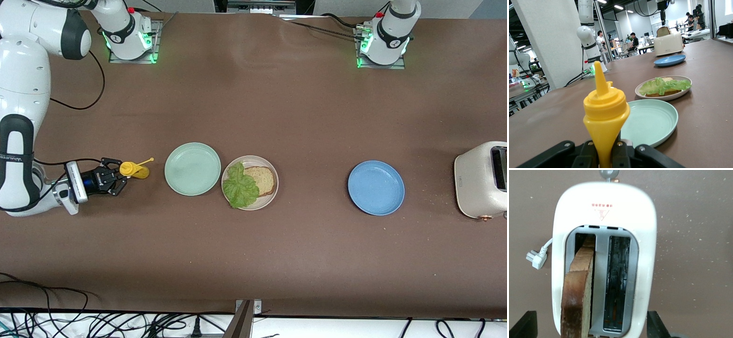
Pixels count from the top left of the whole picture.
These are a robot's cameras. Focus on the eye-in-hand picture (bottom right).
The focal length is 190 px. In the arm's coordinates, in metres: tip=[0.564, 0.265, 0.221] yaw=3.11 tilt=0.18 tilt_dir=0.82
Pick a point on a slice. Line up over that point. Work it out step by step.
Slice: at (577, 304)
Spot straight below the gripper: (603, 280)
Error right in the image ≈ -0.013 m
Error up in the image ≈ 0.010 m, after correcting for the viewing angle (in raw pixels, the point is below the landing spot)
Image right, in the arm's axes = (cos(yaw), sin(yaw)) = (cos(3.11), sin(3.11)) = (-1.000, 0.032)
Image up, in the arm's axes = (-sin(yaw), cos(yaw)) = (-0.032, -1.000)
Move = error right * image right + error up * image up = -0.013 * (-1.000, 0.032) + 0.010 * (-0.032, -1.000) = (0.013, -0.010) m
Target = tip + move = (0.564, 0.265) + (0.013, -0.010) = (0.577, 0.255) m
Length of the move = sqrt(0.013^2 + (-0.010)^2) = 0.016 m
Lined up before the move (within 0.02 m)? 0.016 < 0.02, so yes
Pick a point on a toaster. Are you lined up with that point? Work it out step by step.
Toaster: at (604, 230)
Spot straight below the gripper: (603, 280)
Error right in the image ≈ 0.003 m
Error up in the image ≈ 0.064 m
Image right, in the arm's axes = (cos(yaw), sin(yaw)) = (cos(3.11), sin(3.11)) = (-1.000, 0.032)
Image up, in the arm's axes = (-sin(yaw), cos(yaw)) = (-0.032, -1.000)
Move = error right * image right + error up * image up = 0.003 * (-1.000, 0.032) + 0.064 * (-0.032, -1.000) = (-0.005, -0.064) m
Target = tip + move = (0.564, 0.265) + (-0.005, -0.064) = (0.559, 0.201) m
Length of the move = sqrt((-0.005)^2 + (-0.064)^2) = 0.064 m
Lined up (within 0.02 m)? 0.064 >= 0.02, so no
